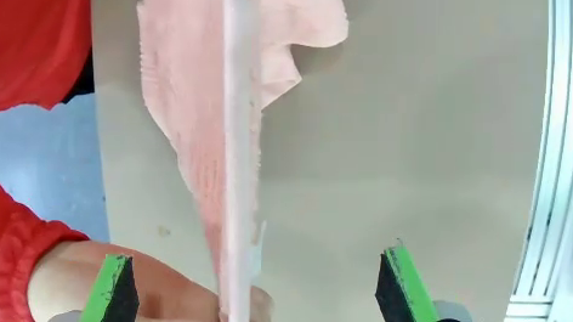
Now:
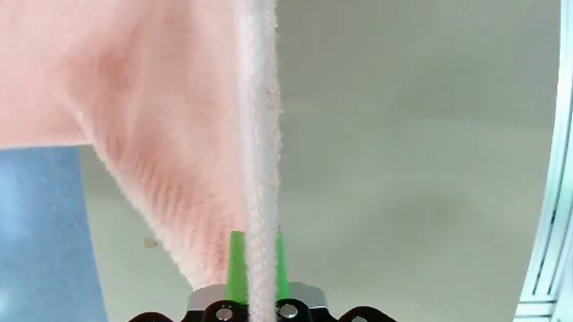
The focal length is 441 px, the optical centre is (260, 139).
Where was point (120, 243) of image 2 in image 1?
[135, 231]
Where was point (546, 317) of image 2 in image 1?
[543, 318]
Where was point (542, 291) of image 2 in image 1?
[538, 292]
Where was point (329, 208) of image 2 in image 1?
[329, 201]
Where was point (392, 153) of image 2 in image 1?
[388, 151]
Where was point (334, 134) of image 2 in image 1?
[334, 131]
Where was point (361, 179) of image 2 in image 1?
[359, 174]
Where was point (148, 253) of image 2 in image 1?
[161, 240]
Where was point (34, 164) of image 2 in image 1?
[54, 162]
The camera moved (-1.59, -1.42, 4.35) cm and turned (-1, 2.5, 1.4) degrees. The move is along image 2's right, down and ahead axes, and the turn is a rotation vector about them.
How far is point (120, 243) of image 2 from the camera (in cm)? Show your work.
Match in image 1: (135, 231)
Lens distortion: too large to triangulate
Estimated depth ≈ 59.4 cm
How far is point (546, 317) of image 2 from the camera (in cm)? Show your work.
Match in image 1: (543, 318)
Lens distortion: too large to triangulate
Estimated depth ≈ 60.7 cm
